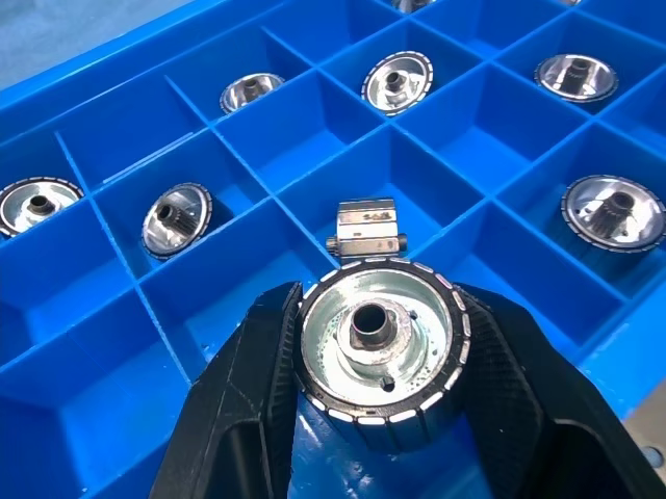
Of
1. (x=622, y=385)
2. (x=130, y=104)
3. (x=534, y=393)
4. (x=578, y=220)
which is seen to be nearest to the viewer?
(x=534, y=393)

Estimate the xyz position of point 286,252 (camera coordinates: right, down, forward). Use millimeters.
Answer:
(-16, 1, 162)

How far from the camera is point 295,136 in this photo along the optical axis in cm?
19.3

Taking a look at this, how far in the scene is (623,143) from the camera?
0.144m

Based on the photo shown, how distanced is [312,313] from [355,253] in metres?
0.052

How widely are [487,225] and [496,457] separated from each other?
86 millimetres

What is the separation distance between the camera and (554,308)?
0.441 feet

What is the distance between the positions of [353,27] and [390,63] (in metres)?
0.054

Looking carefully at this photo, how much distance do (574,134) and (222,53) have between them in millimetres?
155

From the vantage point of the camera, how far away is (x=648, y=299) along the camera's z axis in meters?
0.099

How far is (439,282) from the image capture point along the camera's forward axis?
3.42 inches

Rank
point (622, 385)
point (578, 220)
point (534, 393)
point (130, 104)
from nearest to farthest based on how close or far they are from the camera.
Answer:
1. point (534, 393)
2. point (622, 385)
3. point (578, 220)
4. point (130, 104)

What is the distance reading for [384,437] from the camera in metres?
0.079

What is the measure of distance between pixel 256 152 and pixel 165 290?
7.8 centimetres

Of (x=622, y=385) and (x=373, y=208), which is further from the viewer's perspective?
(x=373, y=208)

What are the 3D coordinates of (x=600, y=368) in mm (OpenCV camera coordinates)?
(60, 26, 90)

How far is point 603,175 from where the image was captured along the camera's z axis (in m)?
0.147

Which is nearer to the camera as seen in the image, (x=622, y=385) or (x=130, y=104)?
(x=622, y=385)

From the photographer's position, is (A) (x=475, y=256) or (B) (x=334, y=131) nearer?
(A) (x=475, y=256)

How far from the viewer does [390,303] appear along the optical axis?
84mm

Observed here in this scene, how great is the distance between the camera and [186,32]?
182mm

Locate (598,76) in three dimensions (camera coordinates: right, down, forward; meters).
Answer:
(0.112, -0.071, 0.169)

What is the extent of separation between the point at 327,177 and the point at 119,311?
0.083m
